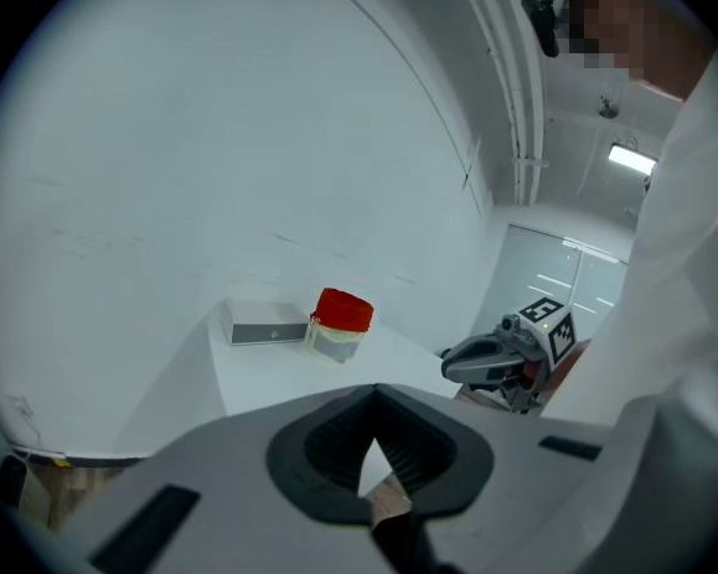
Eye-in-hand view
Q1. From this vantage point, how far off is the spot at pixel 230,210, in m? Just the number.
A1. 0.453

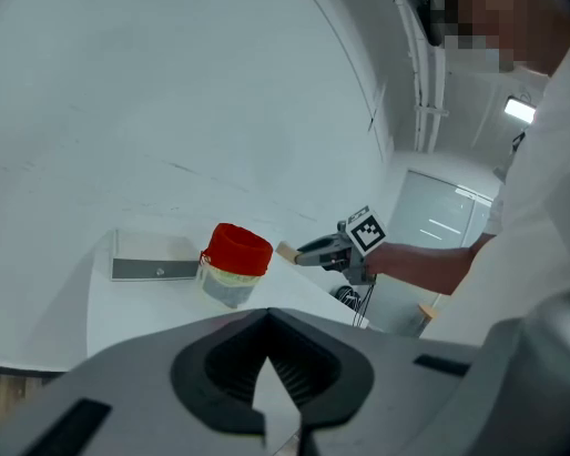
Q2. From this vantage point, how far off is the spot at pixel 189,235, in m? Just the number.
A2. 0.521

